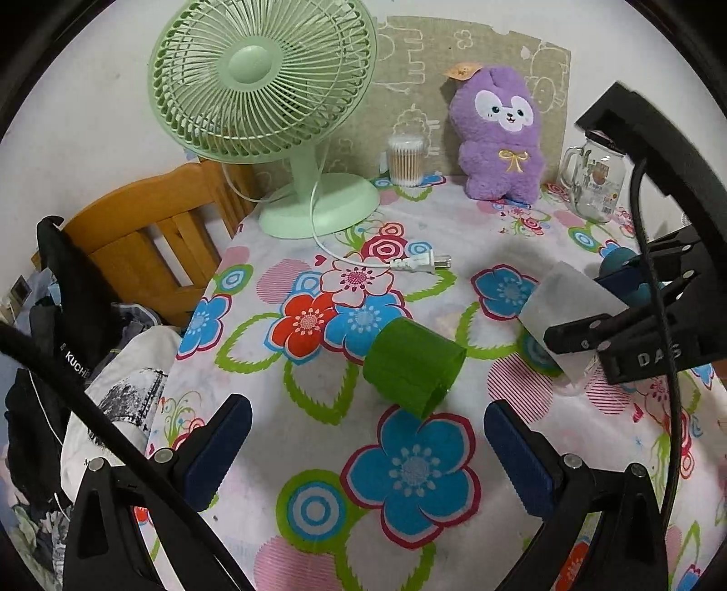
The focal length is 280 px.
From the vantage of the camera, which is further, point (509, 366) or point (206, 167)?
point (206, 167)

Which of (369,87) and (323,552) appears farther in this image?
(369,87)

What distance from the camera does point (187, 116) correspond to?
16.9 cm

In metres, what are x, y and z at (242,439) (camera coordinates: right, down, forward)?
(-0.050, 0.049, 0.098)

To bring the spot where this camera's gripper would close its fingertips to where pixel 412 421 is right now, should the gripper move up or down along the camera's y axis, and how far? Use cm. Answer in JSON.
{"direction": "down", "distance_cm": 3.4}

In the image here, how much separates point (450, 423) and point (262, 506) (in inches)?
5.41

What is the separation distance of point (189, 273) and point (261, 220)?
323 millimetres

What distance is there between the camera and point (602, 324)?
106mm

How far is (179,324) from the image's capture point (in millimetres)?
672

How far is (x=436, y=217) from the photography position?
33.1 centimetres

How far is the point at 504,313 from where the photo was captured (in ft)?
0.733

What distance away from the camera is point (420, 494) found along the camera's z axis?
14.4cm

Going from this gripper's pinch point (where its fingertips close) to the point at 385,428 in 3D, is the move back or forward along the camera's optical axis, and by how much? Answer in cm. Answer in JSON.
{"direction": "forward", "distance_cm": 4.4}

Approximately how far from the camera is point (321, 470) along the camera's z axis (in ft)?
0.521

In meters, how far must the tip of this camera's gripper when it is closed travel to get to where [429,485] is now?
0.080

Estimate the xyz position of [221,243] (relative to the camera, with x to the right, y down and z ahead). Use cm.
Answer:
(-30.4, -15.5, 51.6)

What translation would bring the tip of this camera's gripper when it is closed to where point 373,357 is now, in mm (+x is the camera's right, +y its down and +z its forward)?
(4, -11, 34)

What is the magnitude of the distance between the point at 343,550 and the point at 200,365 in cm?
19.4

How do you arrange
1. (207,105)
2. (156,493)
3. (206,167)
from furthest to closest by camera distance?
(206,167) → (207,105) → (156,493)

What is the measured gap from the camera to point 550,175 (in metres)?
0.399

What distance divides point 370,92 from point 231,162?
0.817 ft

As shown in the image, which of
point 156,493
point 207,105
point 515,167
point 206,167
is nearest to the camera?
point 156,493

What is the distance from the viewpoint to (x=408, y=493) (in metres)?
0.145

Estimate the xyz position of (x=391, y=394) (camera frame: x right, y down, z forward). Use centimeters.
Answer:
(1.5, 4.6, 16.3)

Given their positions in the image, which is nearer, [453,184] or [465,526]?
[465,526]

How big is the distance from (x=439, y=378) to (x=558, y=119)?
517 millimetres

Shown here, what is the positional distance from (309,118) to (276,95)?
0.141 ft
